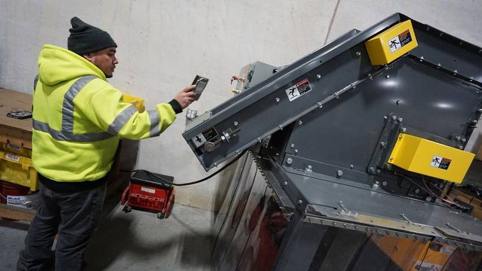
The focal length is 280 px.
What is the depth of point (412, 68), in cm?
123.1
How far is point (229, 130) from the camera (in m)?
1.161
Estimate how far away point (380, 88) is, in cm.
122.9
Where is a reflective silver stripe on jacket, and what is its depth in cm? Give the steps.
Position in the image: (70, 118)
Edges: (66, 140), (81, 77)
Size in pixels = √((81 − 66)² + (140 − 77)²) = 65 px
True size ≈ 29.7 cm
Distance = focal length × true size ÷ size in pixels = 280 × 29.7 ÷ 65 = 127.9 cm
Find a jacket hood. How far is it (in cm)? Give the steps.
Position in the image: (64, 65)
Edges: (37, 62), (103, 73)
Size in pixels = √((103 − 37)² + (73 − 62)²) = 67 px
True size ≈ 29.8 cm
Distance = focal length × true size ÷ size in pixels = 280 × 29.8 ÷ 67 = 124.5 cm
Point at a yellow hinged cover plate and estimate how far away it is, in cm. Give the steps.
Position in the image: (430, 158)
Edges: (393, 149), (468, 167)
Size in pixels = √((468 − 393)² + (167 − 149)²) = 77 px
True size ≈ 34.8 cm
Distance = focal length × true size ÷ size in pixels = 280 × 34.8 ÷ 77 = 126.5 cm
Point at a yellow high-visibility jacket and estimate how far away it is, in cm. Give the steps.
Position in the image: (82, 118)
Edges: (38, 80), (116, 147)
Size in pixels = √((116 − 38)² + (147 − 80)²) = 103 px
True size ≈ 46.9 cm
Distance = focal length × true size ÷ size in pixels = 280 × 46.9 ÷ 103 = 127.5 cm
